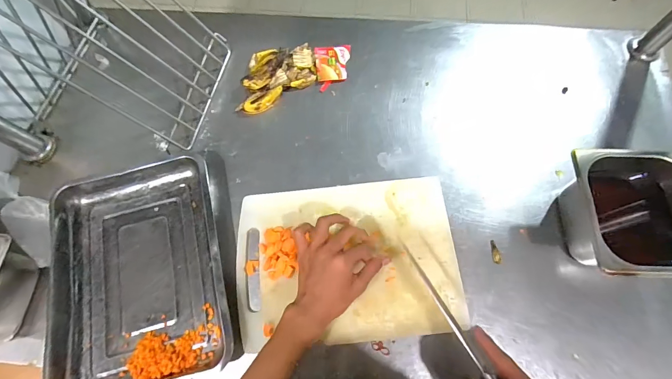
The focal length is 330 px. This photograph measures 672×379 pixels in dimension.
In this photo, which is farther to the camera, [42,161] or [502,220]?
[42,161]

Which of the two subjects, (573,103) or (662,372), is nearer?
(662,372)

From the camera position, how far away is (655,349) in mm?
474

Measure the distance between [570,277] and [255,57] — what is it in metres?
0.664

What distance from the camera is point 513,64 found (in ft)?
2.101

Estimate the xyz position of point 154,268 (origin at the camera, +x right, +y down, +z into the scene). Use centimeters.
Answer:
(-29.3, 12.8, 53.1)

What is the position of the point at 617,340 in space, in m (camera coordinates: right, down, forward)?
(0.410, 0.220, 0.479)

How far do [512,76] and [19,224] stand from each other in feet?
2.910

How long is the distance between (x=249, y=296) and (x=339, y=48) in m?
0.487

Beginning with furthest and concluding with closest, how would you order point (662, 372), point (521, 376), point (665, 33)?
point (665, 33), point (662, 372), point (521, 376)

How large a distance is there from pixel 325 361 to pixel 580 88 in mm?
638

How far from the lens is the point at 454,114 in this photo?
60.8 centimetres

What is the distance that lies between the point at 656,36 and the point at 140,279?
0.989 m

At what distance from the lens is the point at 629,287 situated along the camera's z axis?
495 millimetres

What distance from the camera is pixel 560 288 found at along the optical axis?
0.505 m

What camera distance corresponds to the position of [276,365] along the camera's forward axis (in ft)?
1.286

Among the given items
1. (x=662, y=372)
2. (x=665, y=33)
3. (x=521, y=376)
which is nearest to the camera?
(x=521, y=376)

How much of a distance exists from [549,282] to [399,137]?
0.332 meters

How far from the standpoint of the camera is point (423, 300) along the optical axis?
1.577 ft

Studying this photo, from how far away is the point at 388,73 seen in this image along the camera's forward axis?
0.642 metres

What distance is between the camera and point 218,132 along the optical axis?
0.609 meters

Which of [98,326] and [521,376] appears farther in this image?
[98,326]

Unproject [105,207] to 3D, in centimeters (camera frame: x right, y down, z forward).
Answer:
(-38.9, 3.1, 55.5)
